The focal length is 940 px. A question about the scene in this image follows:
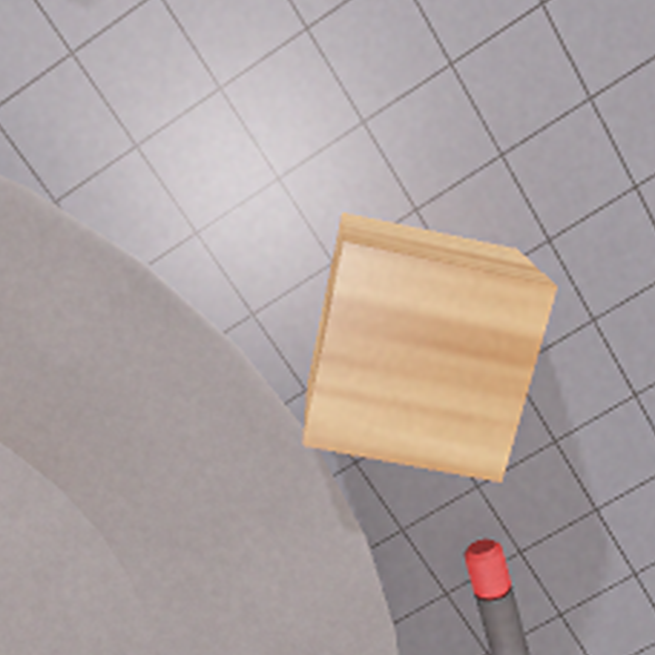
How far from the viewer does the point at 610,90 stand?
15.3 centimetres

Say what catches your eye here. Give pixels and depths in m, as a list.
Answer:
- cube (423,349): 0.132 m
- plate (56,484): 0.166 m

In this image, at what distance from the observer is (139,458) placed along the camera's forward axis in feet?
0.52

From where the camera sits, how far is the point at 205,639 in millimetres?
169

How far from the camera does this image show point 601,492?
0.17 meters

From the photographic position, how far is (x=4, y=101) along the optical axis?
0.507 ft

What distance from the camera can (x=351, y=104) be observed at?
0.505ft

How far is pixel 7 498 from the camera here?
0.17m

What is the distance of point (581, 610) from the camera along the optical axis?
0.18m
